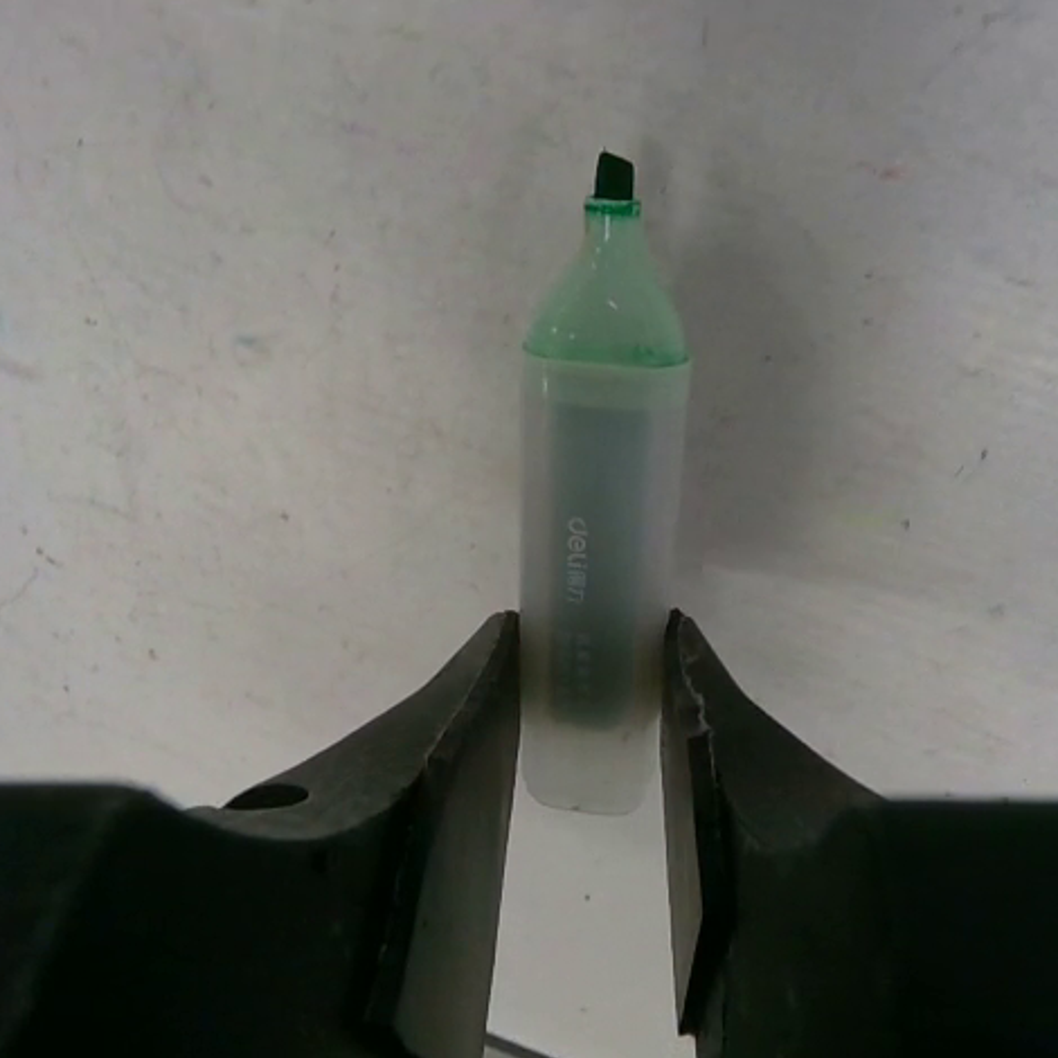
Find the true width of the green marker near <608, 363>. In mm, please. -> Around 22 mm, I'd say.
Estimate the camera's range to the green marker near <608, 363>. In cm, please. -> Looks like 10.8 cm.
